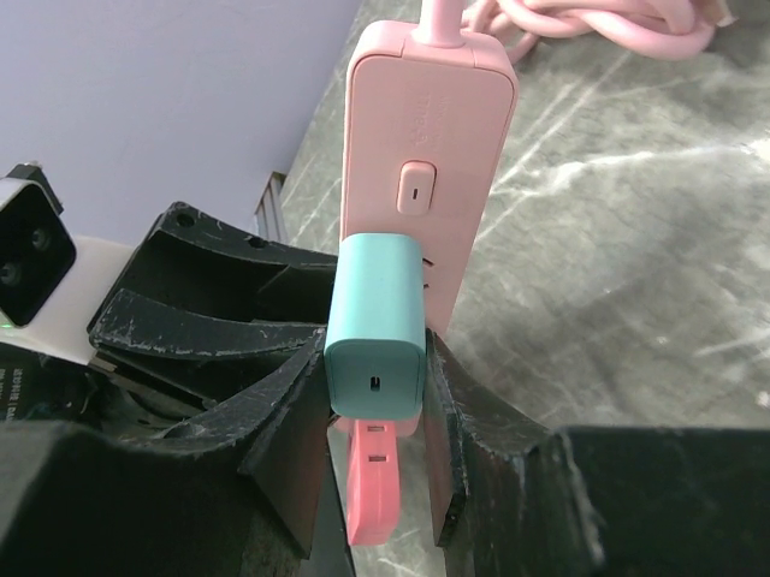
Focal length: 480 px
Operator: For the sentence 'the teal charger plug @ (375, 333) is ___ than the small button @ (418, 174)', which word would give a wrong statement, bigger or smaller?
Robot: Smaller
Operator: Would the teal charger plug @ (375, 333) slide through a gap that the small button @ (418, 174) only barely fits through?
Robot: No
